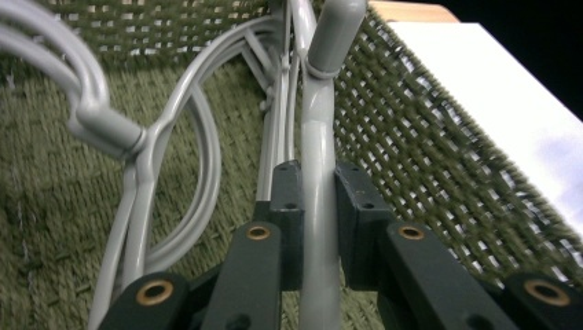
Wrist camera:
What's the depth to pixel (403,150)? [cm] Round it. 23 cm.
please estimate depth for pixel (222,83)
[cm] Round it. 29 cm.
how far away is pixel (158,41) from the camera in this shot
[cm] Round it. 26 cm.
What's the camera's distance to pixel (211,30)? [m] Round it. 0.28 m.
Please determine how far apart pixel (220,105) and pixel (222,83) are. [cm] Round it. 3 cm.
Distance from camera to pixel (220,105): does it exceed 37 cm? No.
